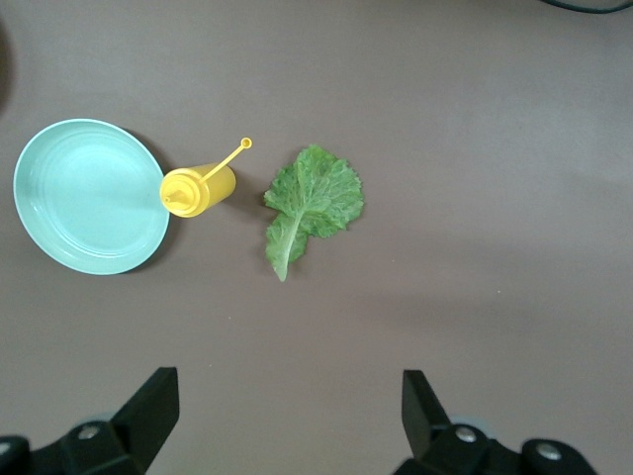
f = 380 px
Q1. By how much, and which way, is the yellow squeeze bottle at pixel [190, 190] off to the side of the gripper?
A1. Left 10.6 cm

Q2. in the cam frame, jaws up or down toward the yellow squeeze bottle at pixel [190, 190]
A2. Up

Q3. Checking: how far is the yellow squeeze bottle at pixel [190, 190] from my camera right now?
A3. About 35.3 cm

